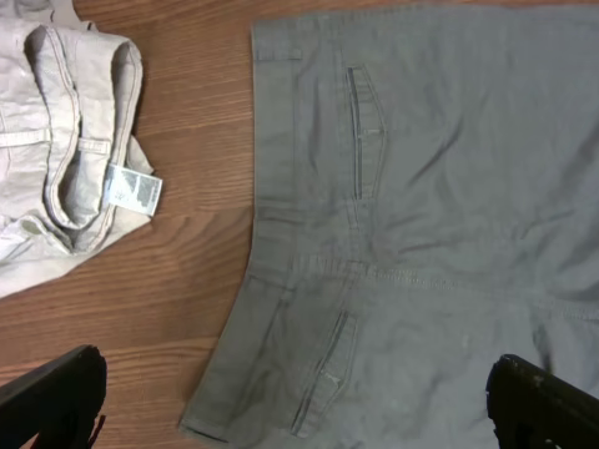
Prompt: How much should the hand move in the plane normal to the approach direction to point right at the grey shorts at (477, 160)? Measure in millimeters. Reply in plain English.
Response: Shift 178 millimeters to the right and 48 millimeters down.

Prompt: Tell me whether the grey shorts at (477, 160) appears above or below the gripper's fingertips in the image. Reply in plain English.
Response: The grey shorts at (477, 160) appears above the gripper's fingertips in the image.

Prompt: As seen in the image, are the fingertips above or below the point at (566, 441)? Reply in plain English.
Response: In the image, the fingertips are above the point at (566, 441).

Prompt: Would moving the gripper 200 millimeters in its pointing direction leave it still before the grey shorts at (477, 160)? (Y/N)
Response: Y

